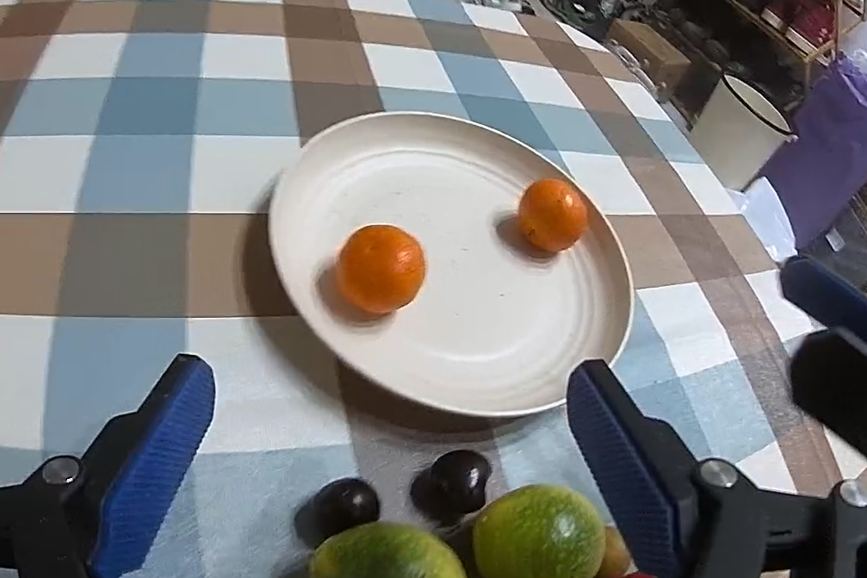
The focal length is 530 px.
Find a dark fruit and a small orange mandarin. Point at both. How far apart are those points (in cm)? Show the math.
Dark fruit: at (349, 501), depth ≈ 16.8 cm
Small orange mandarin: at (378, 260), depth ≈ 22.8 cm
Offset across the image ≈ 8.3 cm
Depth offset = 22.8 − 16.8 = 6.0 cm
Total distance = √(offset across the image² + depth offset²) = √(8.3² + 6.0²) = 10.2 cm
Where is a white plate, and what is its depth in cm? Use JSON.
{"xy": [502, 319], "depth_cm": 26.4}
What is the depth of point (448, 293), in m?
0.27
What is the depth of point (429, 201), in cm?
30.6
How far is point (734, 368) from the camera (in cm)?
28.3
